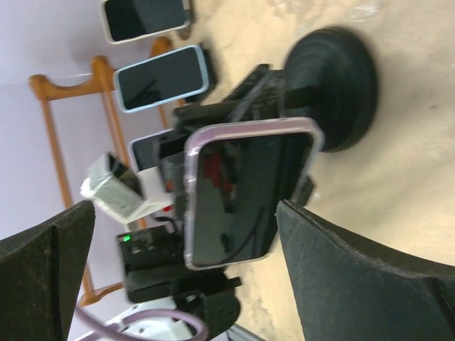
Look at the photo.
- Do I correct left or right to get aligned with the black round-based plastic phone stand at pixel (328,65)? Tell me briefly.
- right
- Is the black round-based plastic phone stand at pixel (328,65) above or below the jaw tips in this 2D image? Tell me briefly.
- The black round-based plastic phone stand at pixel (328,65) appears above the jaw tips in the 2D image.
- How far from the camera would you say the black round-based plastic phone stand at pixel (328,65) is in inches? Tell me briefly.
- 10.3 inches, roughly.
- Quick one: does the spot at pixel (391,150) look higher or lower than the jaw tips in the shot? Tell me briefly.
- The spot at pixel (391,150) is higher in the shot.
